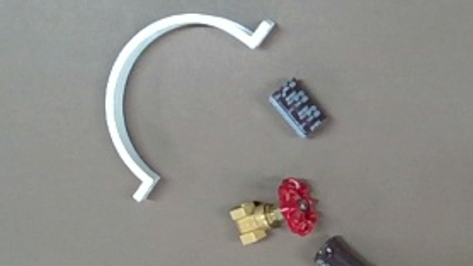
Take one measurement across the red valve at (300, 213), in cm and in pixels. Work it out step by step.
True size ≈ 5.0 cm
Endpoints: (286, 180), (309, 233)
Size in pixels = sqrt((309 - 286)^2 + (233 - 180)^2) = 58 px
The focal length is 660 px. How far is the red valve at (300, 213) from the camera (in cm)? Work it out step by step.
Distance = focal length * true size / size in pixels = 660 * 5.0 / 58 = 56.9 cm
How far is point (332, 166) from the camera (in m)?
0.601
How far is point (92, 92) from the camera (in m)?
0.609
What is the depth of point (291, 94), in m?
0.570
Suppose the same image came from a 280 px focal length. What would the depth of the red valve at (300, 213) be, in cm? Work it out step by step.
Distance = focal length * true size / size in pixels = 280 * 5.0 / 58 = 24.1 cm
